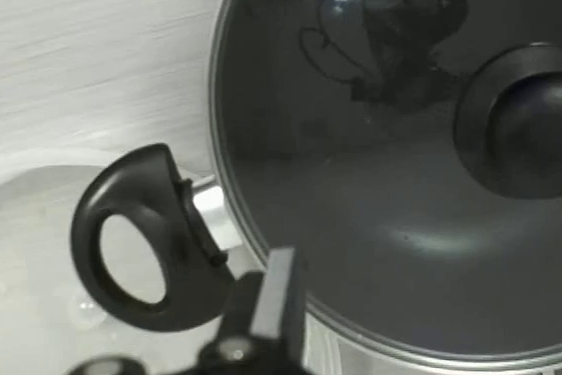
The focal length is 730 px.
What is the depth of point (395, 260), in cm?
32.8
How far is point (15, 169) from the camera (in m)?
0.395
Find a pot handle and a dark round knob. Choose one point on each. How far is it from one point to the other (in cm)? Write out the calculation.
Pot handle: pixel (139, 190), depth ≈ 30.1 cm
Dark round knob: pixel (534, 133), depth ≈ 25.7 cm
Offset across the image ≈ 15.4 cm
Depth offset = 30.1 - 25.7 = 4.4 cm
Total distance = sqrt(offset across the image^2 + depth offset^2) = sqrt(15.4^2 + 4.4^2) = 16.0 cm
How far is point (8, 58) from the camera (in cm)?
37.8
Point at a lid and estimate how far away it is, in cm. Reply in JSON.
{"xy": [507, 95], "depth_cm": 26.0}
